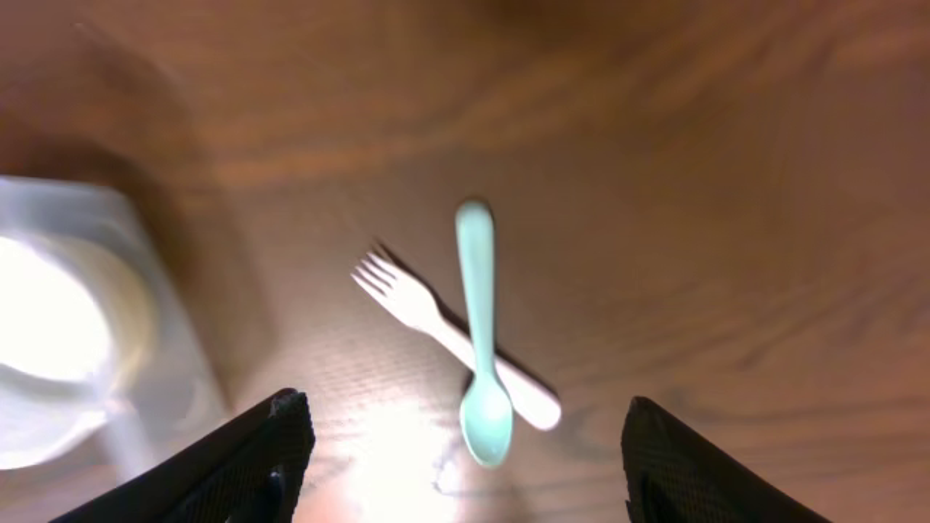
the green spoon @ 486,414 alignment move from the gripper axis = Right by 1.5 centimetres / down by 14.8 centimetres
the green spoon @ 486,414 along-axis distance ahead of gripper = 16.6 centimetres
